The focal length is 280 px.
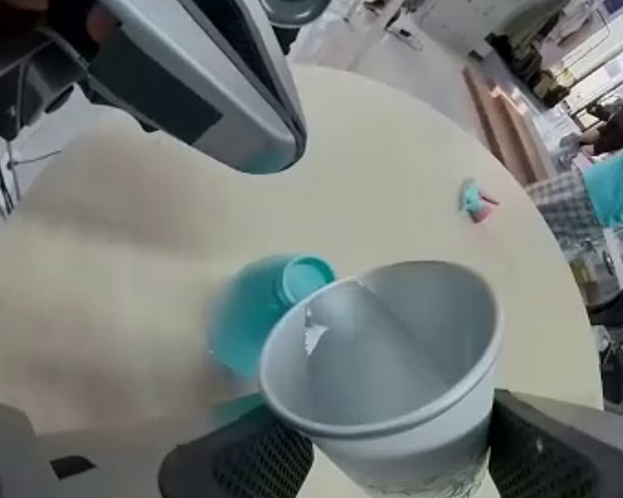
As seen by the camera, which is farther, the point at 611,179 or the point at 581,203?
the point at 581,203

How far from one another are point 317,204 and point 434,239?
168mm

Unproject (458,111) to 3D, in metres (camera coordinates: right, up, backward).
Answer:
(1.315, 1.347, -2.231)

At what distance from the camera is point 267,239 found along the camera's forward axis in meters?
0.274

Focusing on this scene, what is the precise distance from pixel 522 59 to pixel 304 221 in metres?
4.553

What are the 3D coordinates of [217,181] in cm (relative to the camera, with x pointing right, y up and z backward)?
(-9.4, 6.6, -28.1)

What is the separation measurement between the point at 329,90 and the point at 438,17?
3570mm

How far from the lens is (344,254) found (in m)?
0.297

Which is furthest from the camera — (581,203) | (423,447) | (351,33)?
(351,33)

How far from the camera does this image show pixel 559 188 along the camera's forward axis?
2.797 feet

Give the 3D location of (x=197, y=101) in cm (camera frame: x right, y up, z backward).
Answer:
(-3.7, 4.5, -8.3)

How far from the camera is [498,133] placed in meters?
2.168

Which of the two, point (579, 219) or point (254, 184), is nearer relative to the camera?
point (254, 184)

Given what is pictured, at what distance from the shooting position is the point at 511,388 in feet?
0.965

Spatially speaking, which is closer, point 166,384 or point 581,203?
point 166,384

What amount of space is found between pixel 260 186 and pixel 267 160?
0.195 metres

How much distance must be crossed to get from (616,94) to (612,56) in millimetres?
808

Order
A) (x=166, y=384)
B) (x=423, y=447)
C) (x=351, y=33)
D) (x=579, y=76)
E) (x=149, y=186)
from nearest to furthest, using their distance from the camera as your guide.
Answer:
1. (x=423, y=447)
2. (x=166, y=384)
3. (x=149, y=186)
4. (x=351, y=33)
5. (x=579, y=76)

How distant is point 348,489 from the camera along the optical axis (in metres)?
0.198

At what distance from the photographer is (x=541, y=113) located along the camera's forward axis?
2795 mm

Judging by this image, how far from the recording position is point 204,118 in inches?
3.42

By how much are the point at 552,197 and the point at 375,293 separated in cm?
126.8

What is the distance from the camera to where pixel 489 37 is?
282.6 centimetres
